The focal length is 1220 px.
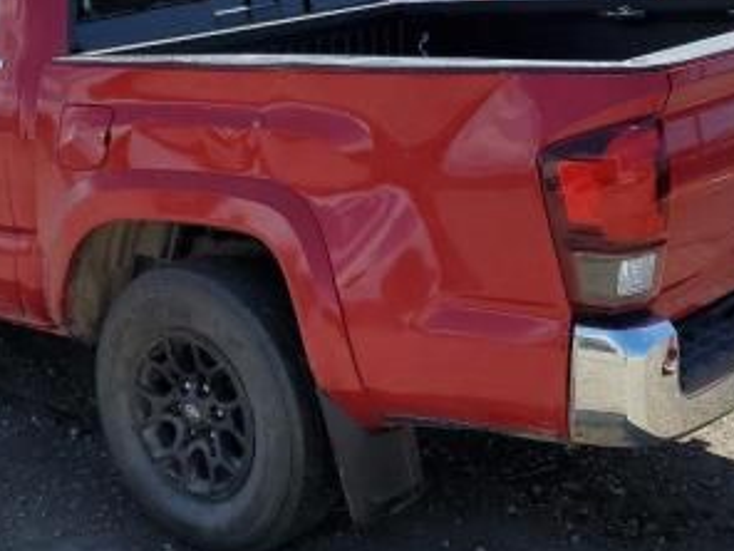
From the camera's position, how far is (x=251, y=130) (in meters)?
3.08

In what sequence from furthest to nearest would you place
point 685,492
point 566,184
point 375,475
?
point 685,492
point 375,475
point 566,184

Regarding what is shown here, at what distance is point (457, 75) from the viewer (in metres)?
2.71

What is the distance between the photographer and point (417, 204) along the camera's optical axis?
2830 millimetres

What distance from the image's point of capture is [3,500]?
12.9ft

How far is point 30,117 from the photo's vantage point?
364 centimetres

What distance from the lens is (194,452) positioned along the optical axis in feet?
11.6

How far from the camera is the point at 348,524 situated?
3.74m

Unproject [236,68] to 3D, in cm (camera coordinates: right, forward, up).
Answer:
(-33, 307, 53)

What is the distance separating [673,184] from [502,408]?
63 centimetres

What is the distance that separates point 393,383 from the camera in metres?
2.99

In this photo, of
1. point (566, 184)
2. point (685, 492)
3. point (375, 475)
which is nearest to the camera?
point (566, 184)

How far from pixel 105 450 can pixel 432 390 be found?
5.67 ft

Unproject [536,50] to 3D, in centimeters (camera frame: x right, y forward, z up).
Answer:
(62, 455, 83)

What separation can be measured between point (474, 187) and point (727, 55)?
2.05 ft

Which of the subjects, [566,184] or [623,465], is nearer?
[566,184]

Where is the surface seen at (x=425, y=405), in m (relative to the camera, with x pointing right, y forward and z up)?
(0.14, 2.98, -0.31)

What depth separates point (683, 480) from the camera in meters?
4.00

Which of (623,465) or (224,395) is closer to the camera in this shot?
(224,395)

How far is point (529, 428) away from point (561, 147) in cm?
66

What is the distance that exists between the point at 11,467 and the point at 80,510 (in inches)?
16.7

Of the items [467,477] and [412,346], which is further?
[467,477]

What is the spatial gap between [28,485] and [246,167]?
1.56m
